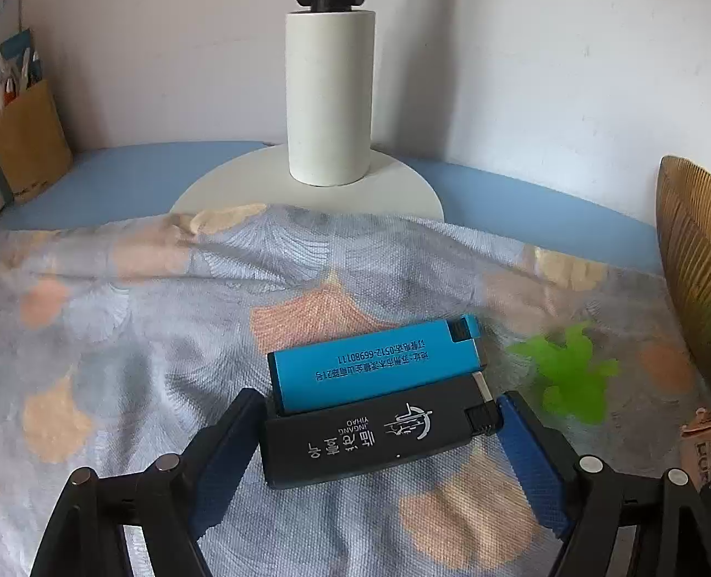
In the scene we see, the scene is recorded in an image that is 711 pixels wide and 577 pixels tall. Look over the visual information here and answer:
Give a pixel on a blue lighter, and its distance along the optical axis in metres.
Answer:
(370, 365), 0.120 metres

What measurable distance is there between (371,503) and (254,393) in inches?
2.23

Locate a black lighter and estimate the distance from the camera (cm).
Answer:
(376,441), 10.4 cm

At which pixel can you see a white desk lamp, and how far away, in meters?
(330, 101), 0.155 meters

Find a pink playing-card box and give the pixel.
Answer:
(708,447)

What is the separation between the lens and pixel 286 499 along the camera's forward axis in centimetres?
10.0

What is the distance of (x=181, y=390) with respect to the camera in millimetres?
121

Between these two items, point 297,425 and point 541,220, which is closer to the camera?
point 297,425

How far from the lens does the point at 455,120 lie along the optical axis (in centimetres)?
22.8

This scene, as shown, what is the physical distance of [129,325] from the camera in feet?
0.452

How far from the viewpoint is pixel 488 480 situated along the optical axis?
104 millimetres

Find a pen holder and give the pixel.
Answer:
(24, 139)

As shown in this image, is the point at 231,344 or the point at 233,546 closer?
the point at 233,546

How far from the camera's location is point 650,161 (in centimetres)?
18.9

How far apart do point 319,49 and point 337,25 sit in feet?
0.051

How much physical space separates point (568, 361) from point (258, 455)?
140 millimetres

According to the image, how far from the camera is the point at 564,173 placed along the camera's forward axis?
23.2 cm

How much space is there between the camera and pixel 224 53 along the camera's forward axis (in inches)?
8.52

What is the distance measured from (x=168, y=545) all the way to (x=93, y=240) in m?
0.194

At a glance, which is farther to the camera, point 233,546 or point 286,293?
point 286,293

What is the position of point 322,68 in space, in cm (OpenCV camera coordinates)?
(-1.8, -10.8, 14.1)

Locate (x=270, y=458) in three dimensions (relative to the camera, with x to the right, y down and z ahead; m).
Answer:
(-0.029, 0.056, 0.100)
